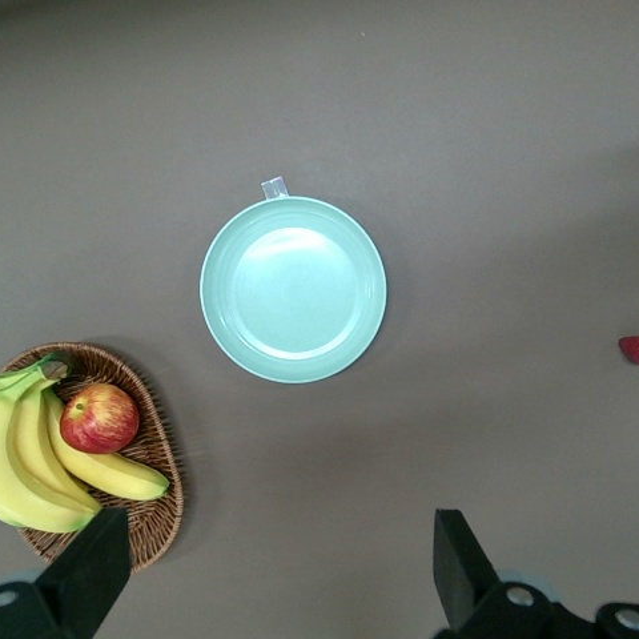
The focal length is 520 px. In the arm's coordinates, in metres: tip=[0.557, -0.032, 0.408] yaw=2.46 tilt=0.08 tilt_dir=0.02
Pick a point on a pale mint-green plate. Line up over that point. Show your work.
Pale mint-green plate: pixel (292, 286)
Going straight down, the gripper lands at: (330, 329)
Error right in the picture ≈ -0.041 m
Error up in the picture ≈ 0.046 m
Picture right, in the arm's axes = (cos(yaw), sin(yaw)) = (cos(2.46), sin(2.46)) = (-0.777, 0.630)
Picture up, in the arm's axes = (-sin(yaw), cos(yaw)) = (-0.630, -0.777)
Move = error right * picture right + error up * picture up = -0.041 * (-0.777, 0.630) + 0.046 * (-0.630, -0.777) = (0.003, -0.062) m
New position = tip + move = (0.557, -0.032) + (0.003, -0.062) = (0.560, -0.094) m
Length of the move = sqrt(0.003^2 + (-0.062)^2) = 0.062 m
Lined up already (within 0.02 m)? 0.062 >= 0.02, so no
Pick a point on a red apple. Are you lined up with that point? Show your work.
Red apple: pixel (100, 422)
Going straight down, the gripper lands at: (330, 329)
Error right in the picture ≈ -0.235 m
Error up in the picture ≈ -0.084 m
Picture right, in the arm's axes = (cos(yaw), sin(yaw)) = (cos(2.46), sin(2.46)) = (-0.777, 0.630)
Picture up, in the arm's axes = (-sin(yaw), cos(yaw)) = (-0.630, -0.777)
Move = error right * picture right + error up * picture up = -0.235 * (-0.777, 0.630) + (-0.084) * (-0.630, -0.777) = (0.236, -0.083) m
New position = tip + move = (0.557, -0.032) + (0.236, -0.083) = (0.793, -0.115) m
Length of the move = sqrt(0.236^2 + (-0.083)^2) = 0.250 m
Lined up (within 0.02 m)? 0.250 >= 0.02, so no
